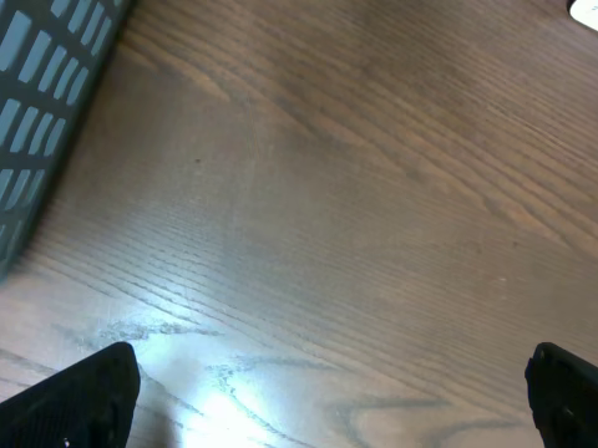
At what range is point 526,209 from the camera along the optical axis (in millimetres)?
369

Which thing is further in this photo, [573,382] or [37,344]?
[37,344]

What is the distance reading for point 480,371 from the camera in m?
0.374

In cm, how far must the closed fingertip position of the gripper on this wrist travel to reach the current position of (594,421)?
5.4

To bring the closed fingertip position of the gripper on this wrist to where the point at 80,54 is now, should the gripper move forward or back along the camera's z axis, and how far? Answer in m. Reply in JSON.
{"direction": "forward", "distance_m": 0.161}

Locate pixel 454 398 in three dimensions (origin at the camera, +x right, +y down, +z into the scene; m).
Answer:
(0.148, 0.167, 0.373)

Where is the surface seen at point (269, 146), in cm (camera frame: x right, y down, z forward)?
(-2.4, -6.5, 34.1)

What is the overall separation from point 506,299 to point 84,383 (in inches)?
14.91

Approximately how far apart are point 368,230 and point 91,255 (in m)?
0.227

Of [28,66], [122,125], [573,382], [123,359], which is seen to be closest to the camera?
[573,382]

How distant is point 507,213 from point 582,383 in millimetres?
333

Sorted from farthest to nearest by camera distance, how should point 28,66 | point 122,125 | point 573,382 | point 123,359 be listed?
point 122,125 → point 28,66 → point 123,359 → point 573,382

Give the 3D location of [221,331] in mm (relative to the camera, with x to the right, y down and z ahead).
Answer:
(-65, 91, 347)

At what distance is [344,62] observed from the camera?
0.343m

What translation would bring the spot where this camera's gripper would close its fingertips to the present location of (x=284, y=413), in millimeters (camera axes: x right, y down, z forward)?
(-18, 133, 262)

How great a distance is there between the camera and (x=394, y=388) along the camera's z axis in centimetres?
36.6

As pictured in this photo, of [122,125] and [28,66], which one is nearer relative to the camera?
[28,66]

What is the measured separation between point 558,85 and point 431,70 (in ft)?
0.425

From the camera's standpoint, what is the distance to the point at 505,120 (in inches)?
14.22

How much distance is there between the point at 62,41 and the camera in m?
0.226

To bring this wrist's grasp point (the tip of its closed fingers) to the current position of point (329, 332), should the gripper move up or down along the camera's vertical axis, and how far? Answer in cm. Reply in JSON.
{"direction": "down", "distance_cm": 6.2}

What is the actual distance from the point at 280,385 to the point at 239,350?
48mm

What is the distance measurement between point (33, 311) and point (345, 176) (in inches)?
10.75

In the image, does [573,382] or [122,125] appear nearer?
[573,382]

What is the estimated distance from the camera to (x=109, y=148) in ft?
1.079

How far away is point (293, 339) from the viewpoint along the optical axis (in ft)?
1.160

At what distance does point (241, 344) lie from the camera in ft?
1.145
